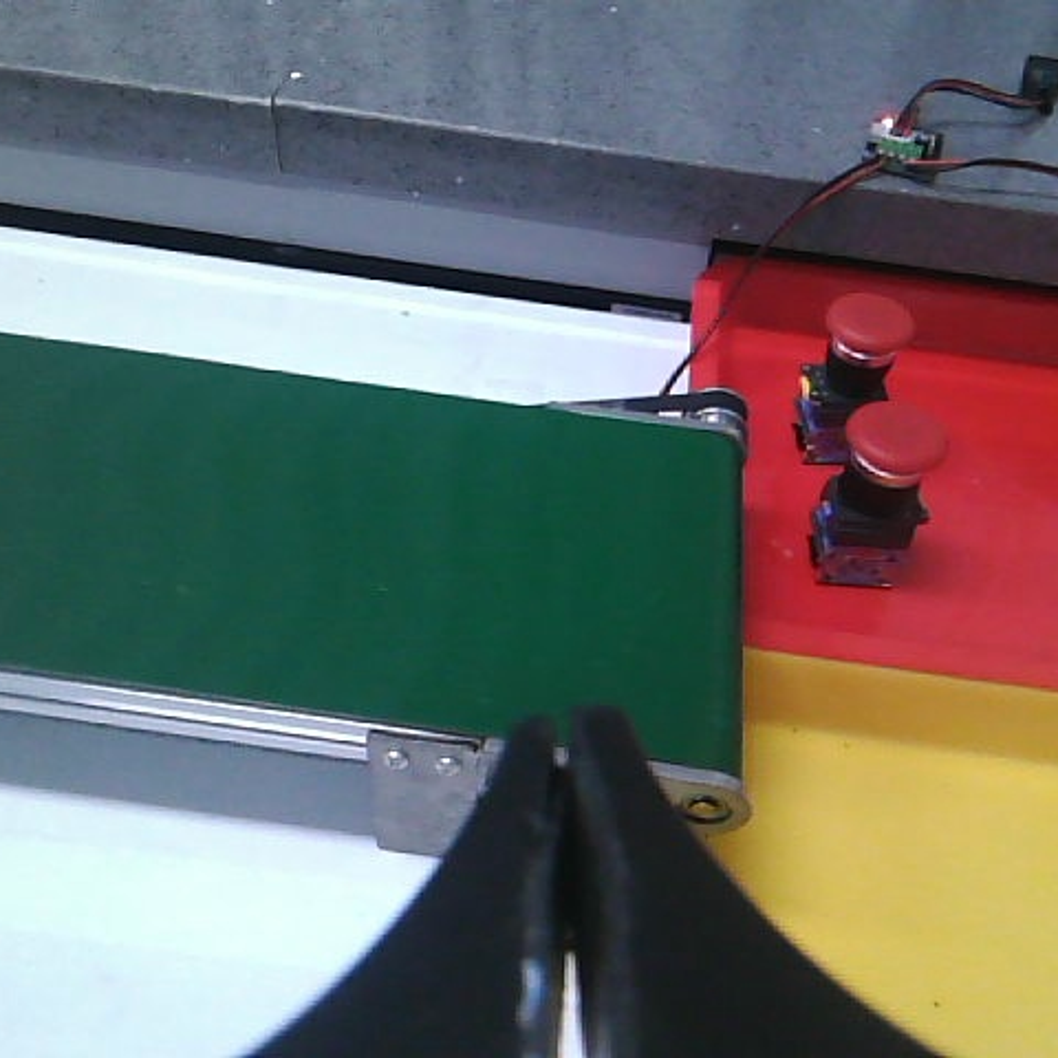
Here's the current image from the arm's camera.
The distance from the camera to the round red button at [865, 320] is 18in.
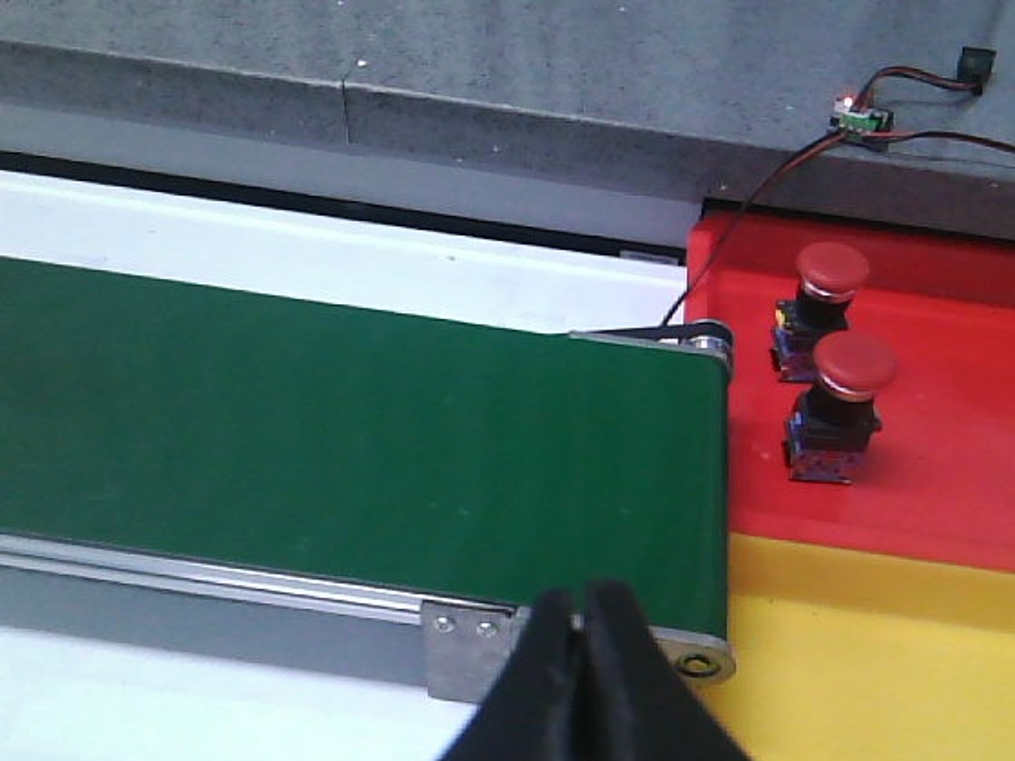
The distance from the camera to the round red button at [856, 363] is 16in.
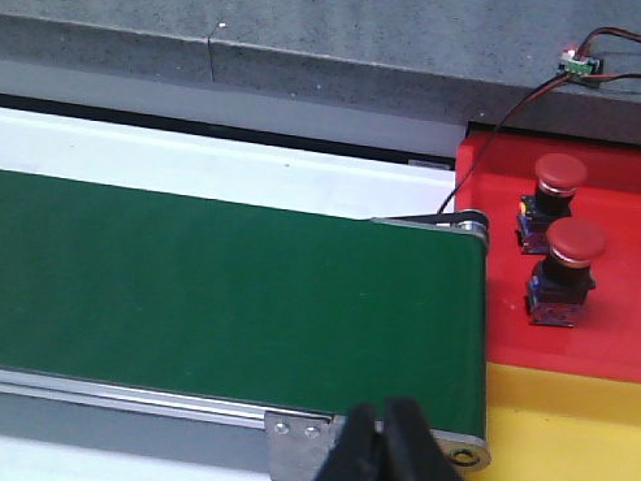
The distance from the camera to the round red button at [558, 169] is 18in.
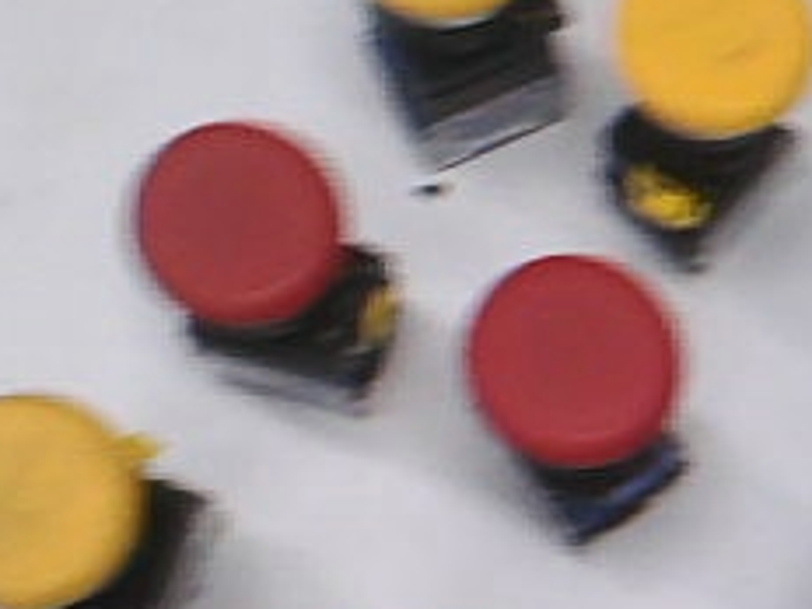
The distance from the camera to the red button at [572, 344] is 11in.
